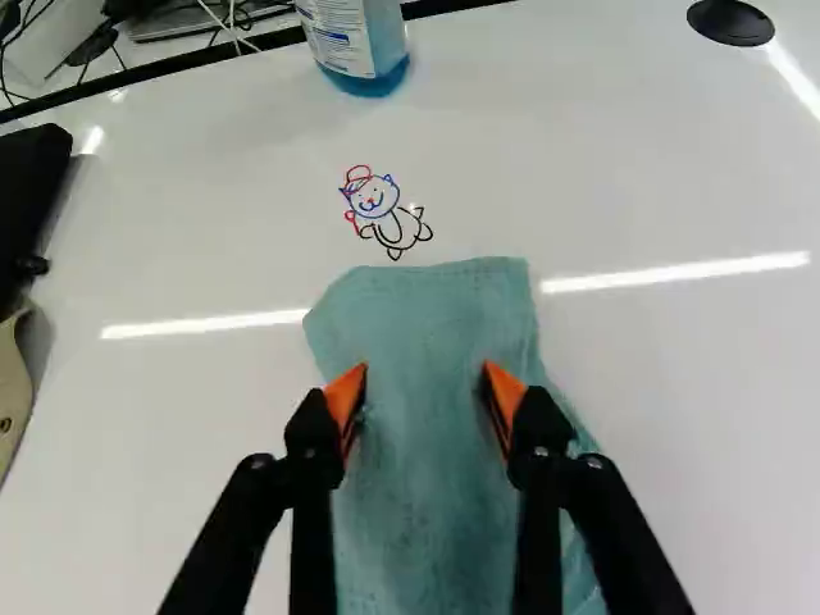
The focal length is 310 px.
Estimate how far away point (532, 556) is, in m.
0.086
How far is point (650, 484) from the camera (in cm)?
17.7
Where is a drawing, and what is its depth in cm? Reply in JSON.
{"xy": [383, 215], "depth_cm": 26.9}
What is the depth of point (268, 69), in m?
0.363
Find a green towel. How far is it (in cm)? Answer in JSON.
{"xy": [424, 447], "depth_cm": 17.6}
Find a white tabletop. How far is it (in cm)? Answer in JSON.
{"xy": [679, 410], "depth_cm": 18.9}
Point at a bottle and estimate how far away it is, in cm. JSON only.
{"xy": [365, 44], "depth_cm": 27.4}
